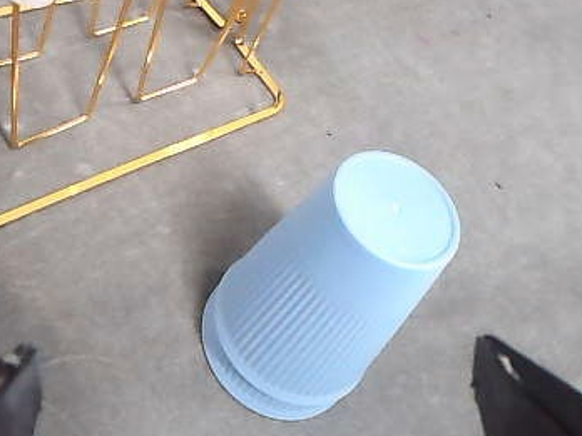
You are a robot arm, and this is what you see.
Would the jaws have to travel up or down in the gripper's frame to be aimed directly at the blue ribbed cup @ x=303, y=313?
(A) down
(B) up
(A) down
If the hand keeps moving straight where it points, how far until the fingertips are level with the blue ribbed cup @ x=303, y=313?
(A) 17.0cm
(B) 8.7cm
(A) 17.0cm
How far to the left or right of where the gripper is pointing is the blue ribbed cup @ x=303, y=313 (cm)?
right 1.8cm
